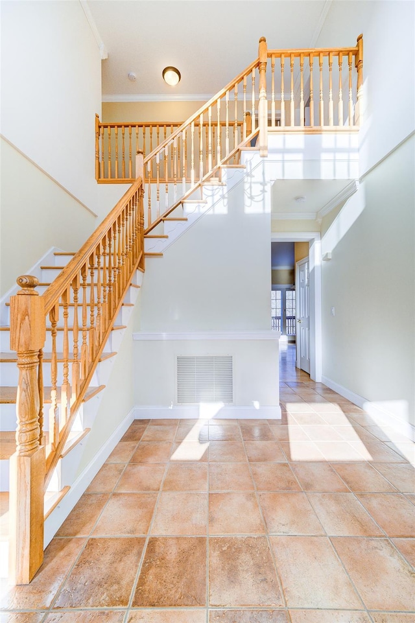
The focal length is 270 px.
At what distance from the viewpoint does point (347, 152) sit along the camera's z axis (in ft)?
9.77

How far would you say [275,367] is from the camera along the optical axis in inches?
111

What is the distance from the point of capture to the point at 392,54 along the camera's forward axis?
7.98 feet

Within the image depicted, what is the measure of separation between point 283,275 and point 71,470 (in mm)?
10665

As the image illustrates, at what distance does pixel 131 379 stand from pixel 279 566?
196 cm

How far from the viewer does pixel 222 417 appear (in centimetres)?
284

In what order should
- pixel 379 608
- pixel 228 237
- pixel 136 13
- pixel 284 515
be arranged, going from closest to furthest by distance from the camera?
1. pixel 379 608
2. pixel 284 515
3. pixel 228 237
4. pixel 136 13

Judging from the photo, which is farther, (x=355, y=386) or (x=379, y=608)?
(x=355, y=386)

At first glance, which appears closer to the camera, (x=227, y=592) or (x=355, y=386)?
(x=227, y=592)

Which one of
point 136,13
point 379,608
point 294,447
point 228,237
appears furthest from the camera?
point 136,13

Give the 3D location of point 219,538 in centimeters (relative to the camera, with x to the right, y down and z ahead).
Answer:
(6, 111, 134)

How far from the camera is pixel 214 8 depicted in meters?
3.59

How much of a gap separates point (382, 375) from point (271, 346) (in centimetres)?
110

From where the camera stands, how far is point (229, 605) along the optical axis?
3.39ft

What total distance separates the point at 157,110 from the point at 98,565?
6447 millimetres

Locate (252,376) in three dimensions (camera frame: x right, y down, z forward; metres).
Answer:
(0.47, 0.67, 2.84)

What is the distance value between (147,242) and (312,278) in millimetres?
2711

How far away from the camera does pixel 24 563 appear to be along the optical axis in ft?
3.63

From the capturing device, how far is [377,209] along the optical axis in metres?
2.71

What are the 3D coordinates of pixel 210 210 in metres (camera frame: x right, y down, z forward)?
(0.03, -1.06, 2.89)

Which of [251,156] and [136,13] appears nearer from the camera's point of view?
[251,156]

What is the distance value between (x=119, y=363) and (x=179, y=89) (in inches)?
207

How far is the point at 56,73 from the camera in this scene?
2914 mm
